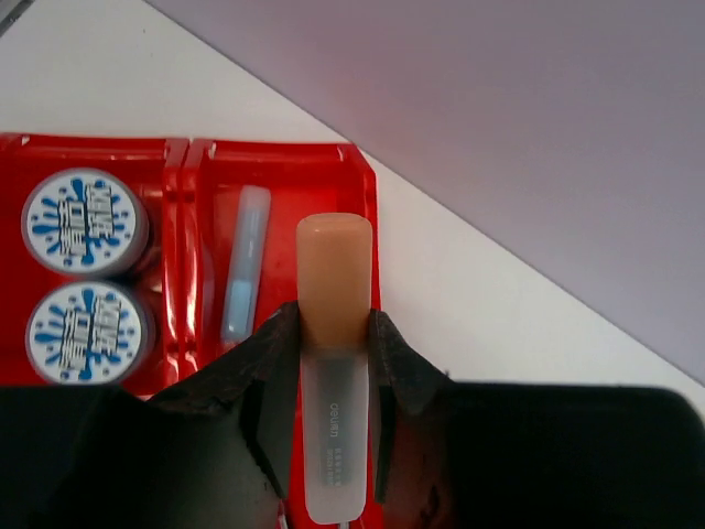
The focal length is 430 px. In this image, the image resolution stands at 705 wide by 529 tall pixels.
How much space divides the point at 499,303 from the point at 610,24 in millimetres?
248

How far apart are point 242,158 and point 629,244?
267mm

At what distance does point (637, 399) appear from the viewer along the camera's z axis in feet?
0.110

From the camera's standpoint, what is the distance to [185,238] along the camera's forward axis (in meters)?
0.255

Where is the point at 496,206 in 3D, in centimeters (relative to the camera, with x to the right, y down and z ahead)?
(11.0, -4.8, 33.2)

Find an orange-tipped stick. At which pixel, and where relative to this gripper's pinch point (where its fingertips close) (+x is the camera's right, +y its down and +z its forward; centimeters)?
(333, 277), offset (0.0, -1.4, -1.2)

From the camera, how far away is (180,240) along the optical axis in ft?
0.832

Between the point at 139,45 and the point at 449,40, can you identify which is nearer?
the point at 449,40

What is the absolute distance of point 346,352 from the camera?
146mm

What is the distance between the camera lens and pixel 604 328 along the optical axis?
1.310 feet

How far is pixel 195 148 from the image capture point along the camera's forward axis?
289 millimetres

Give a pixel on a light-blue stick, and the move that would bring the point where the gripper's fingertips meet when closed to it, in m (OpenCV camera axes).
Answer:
(245,261), offset (-0.073, -0.022, 0.170)

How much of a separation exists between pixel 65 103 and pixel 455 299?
0.342m

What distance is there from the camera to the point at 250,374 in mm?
86

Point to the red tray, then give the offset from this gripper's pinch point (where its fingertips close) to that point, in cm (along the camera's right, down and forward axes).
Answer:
(277, 158), offset (-4.8, -9.5, 15.8)

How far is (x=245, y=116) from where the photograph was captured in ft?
1.144

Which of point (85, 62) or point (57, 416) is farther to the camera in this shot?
point (85, 62)

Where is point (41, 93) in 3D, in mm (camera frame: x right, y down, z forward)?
(-231, -130, 318)

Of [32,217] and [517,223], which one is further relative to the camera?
[517,223]

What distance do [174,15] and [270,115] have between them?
0.343 feet
